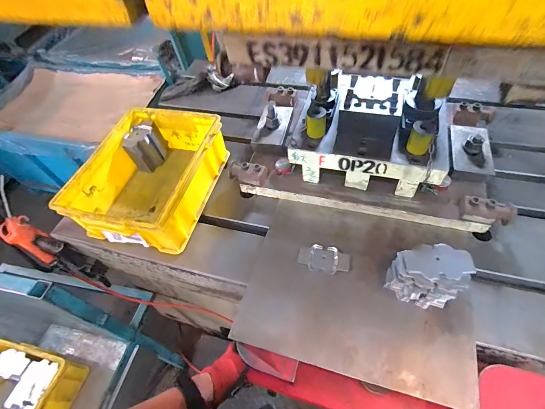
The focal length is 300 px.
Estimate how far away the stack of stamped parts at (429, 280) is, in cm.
51.8
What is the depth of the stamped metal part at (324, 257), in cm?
59.8
